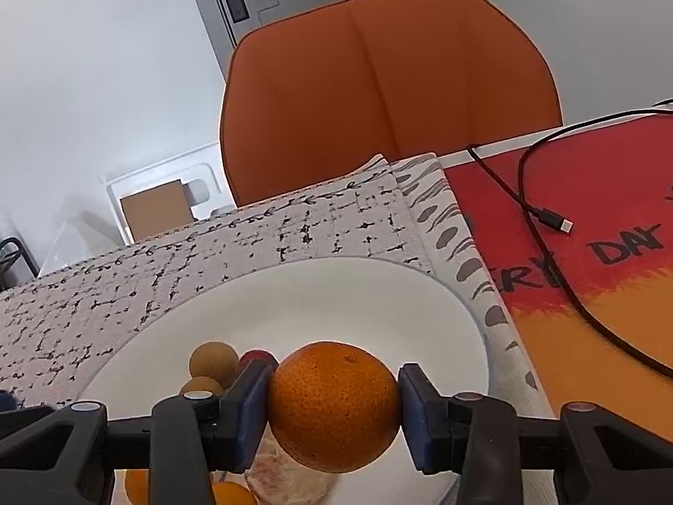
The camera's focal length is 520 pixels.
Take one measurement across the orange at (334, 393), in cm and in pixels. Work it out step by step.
True span ≈ 3.2 cm
Endpoints: (334, 342), (334, 473)
Apparent span = 473 - 342 = 131 px
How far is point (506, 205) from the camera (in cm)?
36.4
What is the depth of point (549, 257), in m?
0.294
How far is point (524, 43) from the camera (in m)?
0.653
